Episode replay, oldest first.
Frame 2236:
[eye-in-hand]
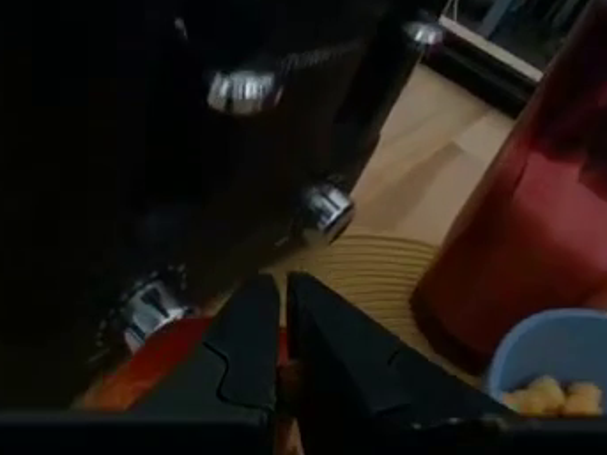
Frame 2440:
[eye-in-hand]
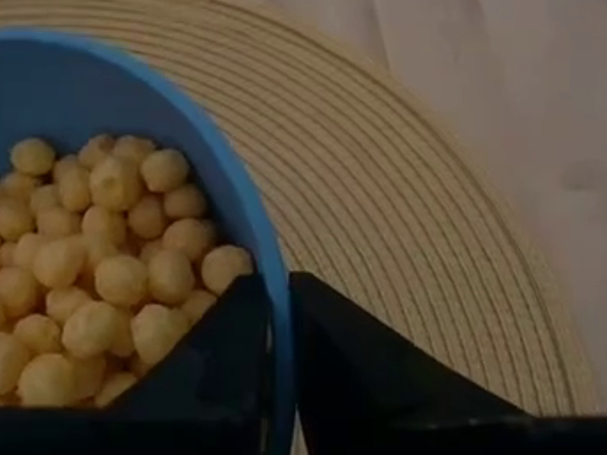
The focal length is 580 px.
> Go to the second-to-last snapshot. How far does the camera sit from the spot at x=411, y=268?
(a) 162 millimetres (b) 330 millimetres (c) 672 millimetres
b
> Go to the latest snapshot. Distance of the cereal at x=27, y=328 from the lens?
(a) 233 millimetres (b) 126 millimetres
b
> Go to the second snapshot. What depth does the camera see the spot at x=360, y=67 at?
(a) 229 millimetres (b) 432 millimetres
a
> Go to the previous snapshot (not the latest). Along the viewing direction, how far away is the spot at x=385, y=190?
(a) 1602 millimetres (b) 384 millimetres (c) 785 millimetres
b
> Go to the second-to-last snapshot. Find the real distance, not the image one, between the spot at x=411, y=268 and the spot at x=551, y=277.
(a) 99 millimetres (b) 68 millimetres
a
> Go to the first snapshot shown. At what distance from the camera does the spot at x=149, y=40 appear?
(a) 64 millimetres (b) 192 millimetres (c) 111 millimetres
c
